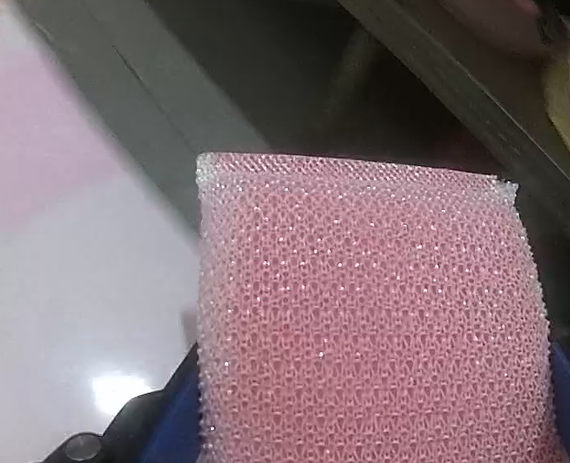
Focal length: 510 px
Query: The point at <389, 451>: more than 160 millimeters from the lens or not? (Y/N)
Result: N
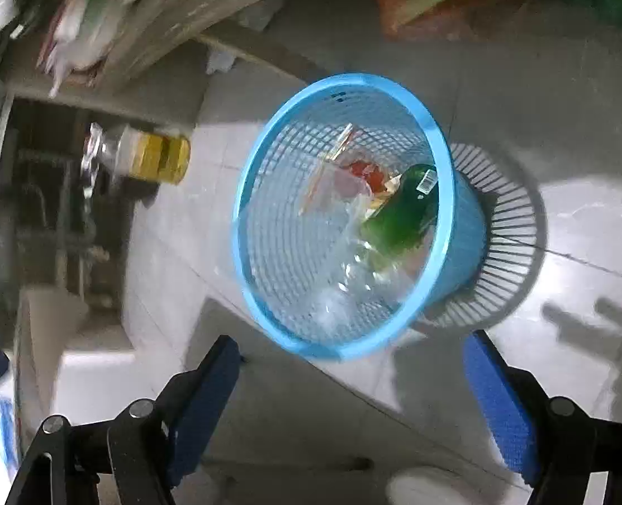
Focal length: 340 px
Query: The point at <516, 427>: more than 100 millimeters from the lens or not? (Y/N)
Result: N
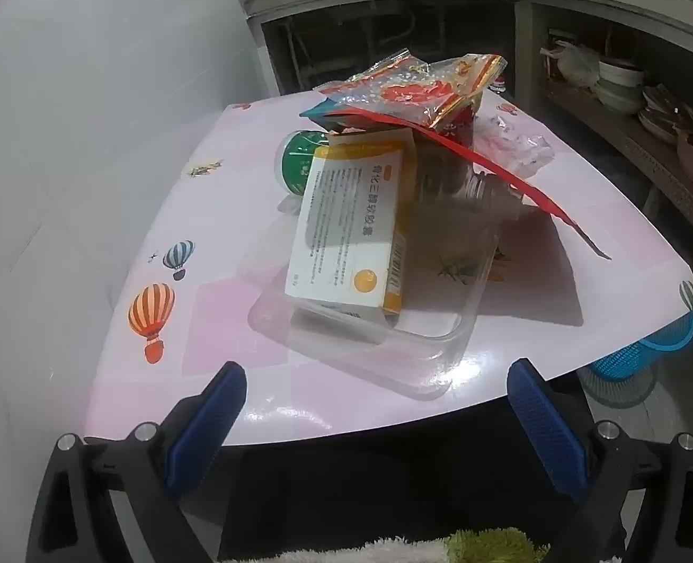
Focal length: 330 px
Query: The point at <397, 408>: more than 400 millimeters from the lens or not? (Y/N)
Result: N
